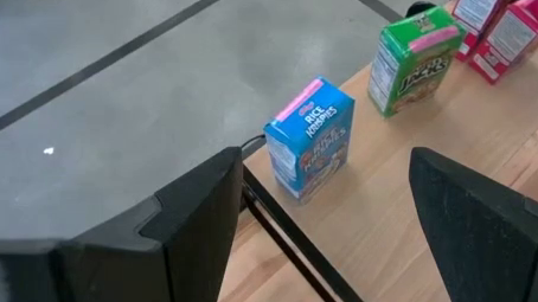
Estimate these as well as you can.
<question>Say which of the green cereal box at (421,40) and the blue box at (308,132) is closer to the gripper's fingertips.</question>
<answer>the blue box</answer>
<question>Which way must you shift to be aligned with the red box at (519,32): left or right?</question>
<answer>right</answer>
<question>How far forward must the end effector still travel before its fingertips draw even with the red box at (519,32), in meters?</question>
<answer>0.315 metres</answer>
